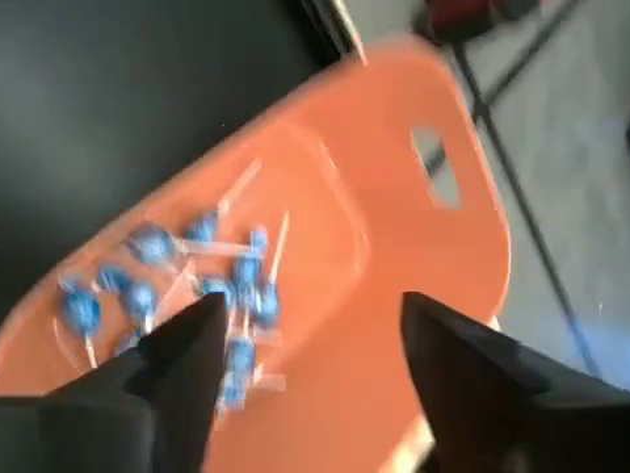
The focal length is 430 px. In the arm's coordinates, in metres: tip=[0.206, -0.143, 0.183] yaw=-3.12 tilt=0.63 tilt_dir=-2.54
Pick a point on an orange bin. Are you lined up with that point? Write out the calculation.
Orange bin: pixel (411, 275)
Spot straight below the gripper: (137, 260)
Gap right in the image ≈ 0.193 m
Gap up in the image ≈ -0.016 m
Image right, in the arm's axes = (cos(yaw), sin(yaw)) = (cos(-3.12), sin(-3.12)) = (-1.000, -0.022)
Image up, in the arm's axes = (-sin(yaw), cos(yaw)) = (0.022, -1.000)
Move = gap right × image right + gap up × image up = 0.193 × (-1.000, -0.022) + (-0.016) × (0.022, -1.000) = (-0.193, 0.012) m
Target = tip + move = (0.206, -0.143) + (-0.193, 0.012) = (0.013, -0.131) m
Length of the move = √((-0.193)² + 0.012²) = 0.193 m
Lined up (within 0.02 m)? 0.193 ≥ 0.02, so no
